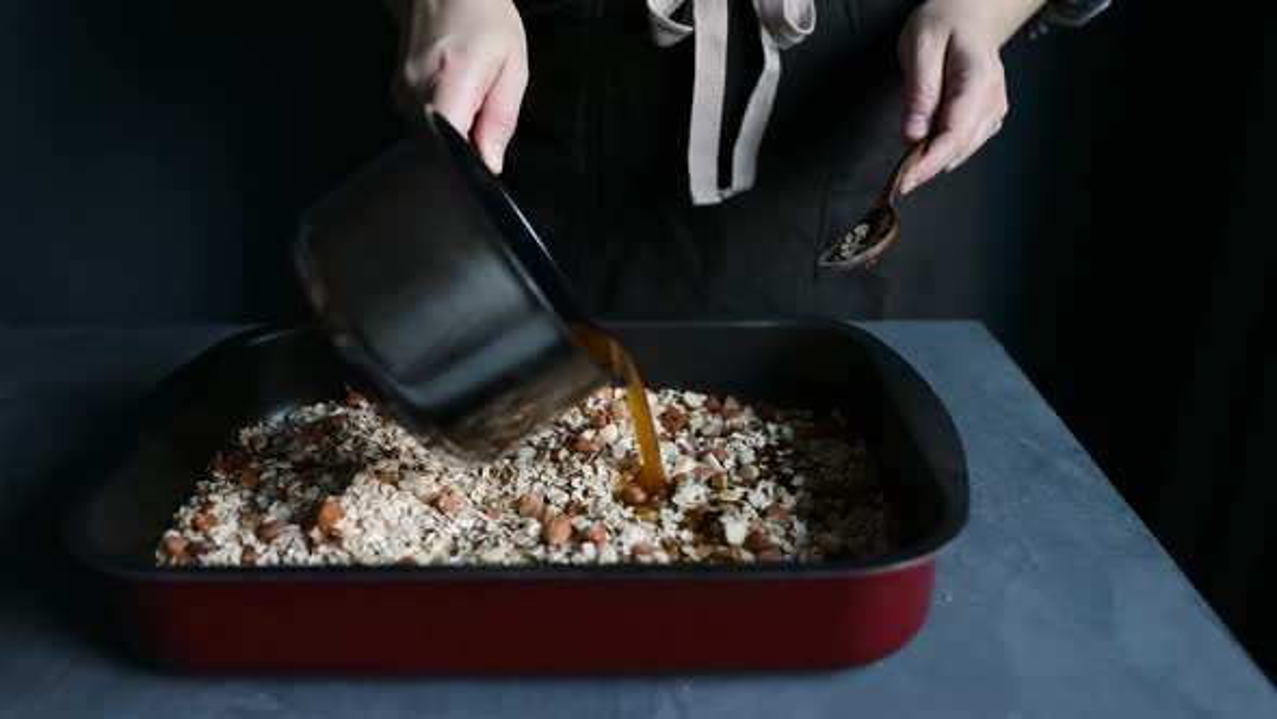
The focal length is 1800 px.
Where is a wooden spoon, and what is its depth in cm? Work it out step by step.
Position in the image: (873, 224)
Edge pixels: (843, 269), (925, 141)
Apparent span = √((925 - 843)² + (269 - 141)²) = 152 px
True span ≈ 7.7 cm
Depth = focal length × true span / apparent span = 1800 × 7.7 / 152 = 91.2 cm
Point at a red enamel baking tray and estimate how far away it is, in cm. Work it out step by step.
Position in the image: (529, 596)
Edge pixels: (74, 551), (964, 512)
Apparent span = √((964 - 74)² + (551 - 512)²) = 891 px
True span ≈ 35.1 cm
Depth = focal length × true span / apparent span = 1800 × 35.1 / 891 = 70.9 cm
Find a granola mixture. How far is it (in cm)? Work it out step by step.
Position in the image: (533, 492)
Edge pixels: (182, 505), (877, 486)
Apparent span = √((877 - 182)² + (505 - 486)²) = 695 px
True span ≈ 31.6 cm
Depth = focal length × true span / apparent span = 1800 × 31.6 / 695 = 81.8 cm
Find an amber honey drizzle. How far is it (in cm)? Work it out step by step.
Position in the image: (635, 401)
Edge pixels: (600, 330), (663, 492)
Apparent span = √((663 - 600)² + (492 - 330)²) = 174 px
True span ≈ 7.6 cm
Depth = focal length × true span / apparent span = 1800 × 7.6 / 174 = 78.6 cm
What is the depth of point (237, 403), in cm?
87.2
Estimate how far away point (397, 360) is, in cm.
69.2
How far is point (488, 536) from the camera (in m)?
0.782
